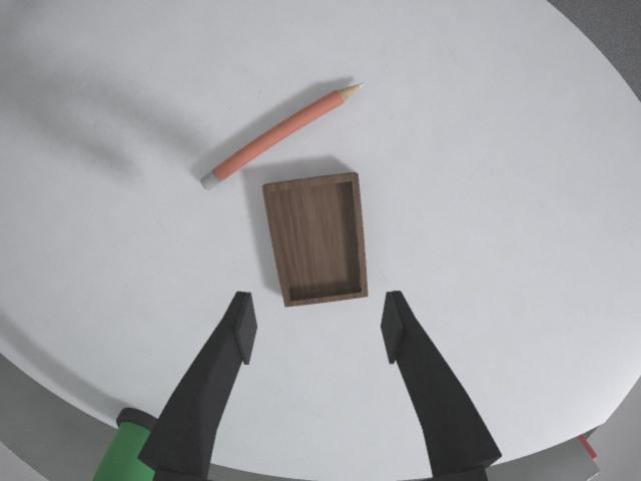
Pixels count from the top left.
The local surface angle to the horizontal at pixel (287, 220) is 0 deg.
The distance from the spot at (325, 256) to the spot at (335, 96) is 110 mm.
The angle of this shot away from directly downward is 18 deg.
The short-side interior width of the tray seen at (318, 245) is 54 mm.
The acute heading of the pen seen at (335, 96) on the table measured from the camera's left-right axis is 32 deg.
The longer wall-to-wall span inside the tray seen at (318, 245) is 81 mm.
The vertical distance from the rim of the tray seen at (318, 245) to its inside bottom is 8 mm.
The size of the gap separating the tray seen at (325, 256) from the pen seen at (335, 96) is 19 mm.
